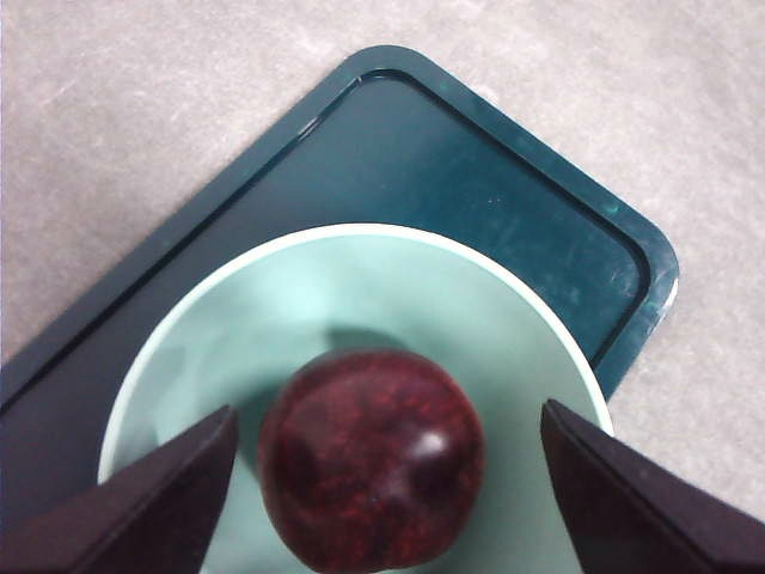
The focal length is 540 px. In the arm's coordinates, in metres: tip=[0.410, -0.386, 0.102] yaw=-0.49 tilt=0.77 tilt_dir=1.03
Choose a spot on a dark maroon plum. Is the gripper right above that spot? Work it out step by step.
Dark maroon plum: at (373, 455)
Going straight down, the gripper lands at: (394, 425)
Offset right in the image ~ -0.004 m
Offset up in the image ~ -0.007 m
Image right, in the arm's axes = (cos(yaw), sin(yaw)) = (cos(-0.49), sin(-0.49)) = (0.882, -0.471)
Image up, in the arm's axes = (-sin(yaw), cos(yaw)) = (0.471, 0.882)
Move = offset right * image right + offset up * image up = -0.004 * (0.882, -0.471) + (-0.007) * (0.471, 0.882) = (-0.007, -0.004) m
Target = tip + move = (0.410, -0.386) + (-0.007, -0.004) = (0.403, -0.390) m
Distance to move = sqrt((-0.007)**2 + (-0.004)**2) = 0.008 m
Lined up (within 0.02 m)? 0.008 < 0.02, so yes
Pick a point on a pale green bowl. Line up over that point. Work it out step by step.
Pale green bowl: at (360, 281)
Going straight down, the gripper lands at: (394, 425)
Offset right in the image ~ -0.009 m
Offset up in the image ~ 0.049 m
Image right, in the arm's axes = (cos(yaw), sin(yaw)) = (cos(-0.49), sin(-0.49)) = (0.882, -0.471)
Image up, in the arm's axes = (-sin(yaw), cos(yaw)) = (0.471, 0.882)
Move = offset right * image right + offset up * image up = -0.009 * (0.882, -0.471) + 0.049 * (0.471, 0.882) = (0.015, 0.047) m
Target = tip + move = (0.410, -0.386) + (0.015, 0.047) = (0.425, -0.339) m
Distance to move = sqrt(0.015**2 + 0.047**2) = 0.049 m
Lined up already (within 0.02 m)? 0.049 >= 0.02, so no
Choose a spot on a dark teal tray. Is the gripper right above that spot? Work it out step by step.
Dark teal tray: at (478, 179)
Going straight down, the gripper lands at: (394, 425)
Offset right in the image ~ 0.039 m
Offset up in the image ~ 0.108 m
Image right, in the arm's axes = (cos(yaw), sin(yaw)) = (cos(-0.49), sin(-0.49)) = (0.882, -0.471)
Image up, in the arm's axes = (-sin(yaw), cos(yaw)) = (0.471, 0.882)
Move = offset right * image right + offset up * image up = 0.039 * (0.882, -0.471) + 0.108 * (0.471, 0.882) = (0.085, 0.077) m
Target = tip + move = (0.410, -0.386) + (0.085, 0.077) = (0.495, -0.309) m
Distance to move = sqrt(0.085**2 + 0.077**2) = 0.115 m
Lined up (within 0.02 m)? 0.115 >= 0.02, so no
